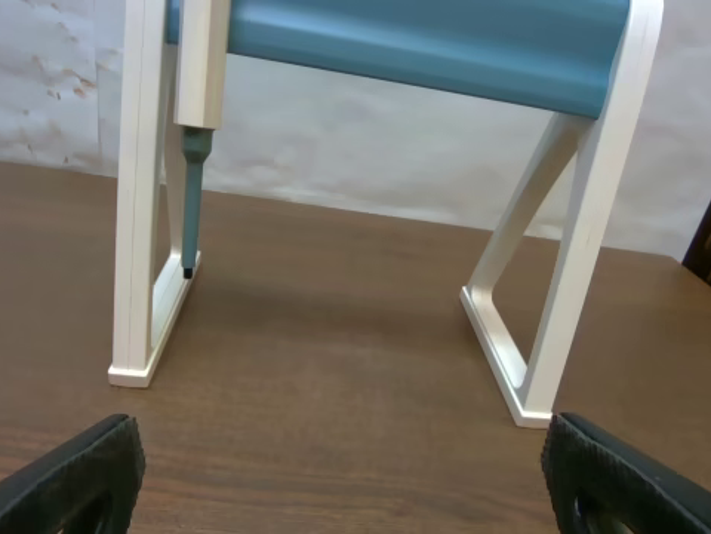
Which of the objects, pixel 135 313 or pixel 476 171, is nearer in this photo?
pixel 135 313

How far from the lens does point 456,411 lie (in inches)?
14.08

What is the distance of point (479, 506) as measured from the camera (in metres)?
0.291

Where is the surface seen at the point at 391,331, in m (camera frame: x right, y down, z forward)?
(0.031, 0.057, 0.427)

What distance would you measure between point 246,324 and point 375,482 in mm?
168

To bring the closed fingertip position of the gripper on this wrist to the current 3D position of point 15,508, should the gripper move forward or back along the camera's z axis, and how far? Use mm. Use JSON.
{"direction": "back", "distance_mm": 35}

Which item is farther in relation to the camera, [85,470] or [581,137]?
[581,137]

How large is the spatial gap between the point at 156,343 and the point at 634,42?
0.361 metres

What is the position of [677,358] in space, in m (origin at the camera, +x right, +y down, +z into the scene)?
(0.314, 0.089, 0.478)

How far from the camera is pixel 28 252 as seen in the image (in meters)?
0.423

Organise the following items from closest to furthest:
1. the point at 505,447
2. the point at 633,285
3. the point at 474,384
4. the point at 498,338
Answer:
the point at 505,447 → the point at 474,384 → the point at 498,338 → the point at 633,285

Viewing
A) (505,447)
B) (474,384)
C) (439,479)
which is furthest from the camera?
(474,384)

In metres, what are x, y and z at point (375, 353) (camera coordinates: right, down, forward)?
(0.016, 0.071, 0.397)

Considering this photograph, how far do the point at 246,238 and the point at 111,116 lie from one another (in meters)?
0.224

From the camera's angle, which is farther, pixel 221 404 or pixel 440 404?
pixel 440 404

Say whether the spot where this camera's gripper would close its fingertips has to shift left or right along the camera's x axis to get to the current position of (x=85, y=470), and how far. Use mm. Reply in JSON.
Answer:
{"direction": "left", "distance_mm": 41}

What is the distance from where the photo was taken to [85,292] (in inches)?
15.34

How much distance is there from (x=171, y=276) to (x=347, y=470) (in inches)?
8.72

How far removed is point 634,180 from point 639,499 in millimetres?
693

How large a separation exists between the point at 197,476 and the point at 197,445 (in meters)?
0.022

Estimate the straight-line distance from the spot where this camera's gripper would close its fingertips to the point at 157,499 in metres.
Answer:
0.210

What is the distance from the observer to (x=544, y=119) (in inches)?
24.04

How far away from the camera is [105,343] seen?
347 mm

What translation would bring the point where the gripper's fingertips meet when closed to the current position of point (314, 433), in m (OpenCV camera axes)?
(-0.024, 0.073, 0.217)

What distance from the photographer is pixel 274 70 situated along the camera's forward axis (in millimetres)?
558

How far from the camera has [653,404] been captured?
409mm

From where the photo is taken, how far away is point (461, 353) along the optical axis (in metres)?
0.419
